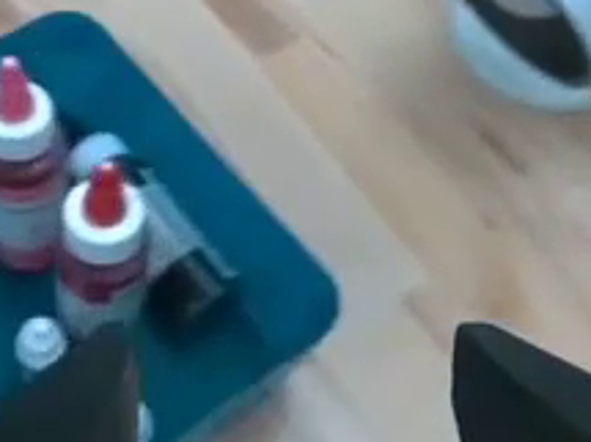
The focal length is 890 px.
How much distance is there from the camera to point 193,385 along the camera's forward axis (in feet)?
1.220

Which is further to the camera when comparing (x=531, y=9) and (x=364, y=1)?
(x=364, y=1)

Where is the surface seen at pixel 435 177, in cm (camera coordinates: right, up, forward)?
(6.9, 2.2, 45.6)

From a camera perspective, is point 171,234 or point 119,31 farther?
point 119,31

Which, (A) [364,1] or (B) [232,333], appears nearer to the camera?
(B) [232,333]

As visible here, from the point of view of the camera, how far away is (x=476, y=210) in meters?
0.451

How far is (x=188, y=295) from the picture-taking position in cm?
35.7

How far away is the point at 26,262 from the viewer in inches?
14.80

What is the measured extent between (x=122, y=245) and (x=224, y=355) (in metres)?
0.102

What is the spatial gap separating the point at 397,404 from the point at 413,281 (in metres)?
0.062

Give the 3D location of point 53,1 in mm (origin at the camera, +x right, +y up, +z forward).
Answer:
(-131, 119, 472)

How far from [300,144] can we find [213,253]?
0.353 feet

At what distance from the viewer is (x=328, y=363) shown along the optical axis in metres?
0.392

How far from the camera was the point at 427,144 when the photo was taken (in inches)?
18.35

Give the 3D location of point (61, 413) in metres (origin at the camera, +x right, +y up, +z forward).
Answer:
(-0.021, -0.017, 0.079)

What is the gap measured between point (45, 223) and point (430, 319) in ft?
0.580

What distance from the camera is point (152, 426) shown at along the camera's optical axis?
358mm

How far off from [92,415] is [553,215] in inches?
15.96

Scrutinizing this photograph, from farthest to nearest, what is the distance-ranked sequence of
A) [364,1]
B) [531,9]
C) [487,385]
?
[364,1], [531,9], [487,385]

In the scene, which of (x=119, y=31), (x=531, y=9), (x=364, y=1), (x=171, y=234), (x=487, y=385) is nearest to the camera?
(x=487, y=385)

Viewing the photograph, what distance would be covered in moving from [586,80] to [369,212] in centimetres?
11.9

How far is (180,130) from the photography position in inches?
14.66

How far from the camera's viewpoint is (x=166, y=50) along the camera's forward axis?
469mm
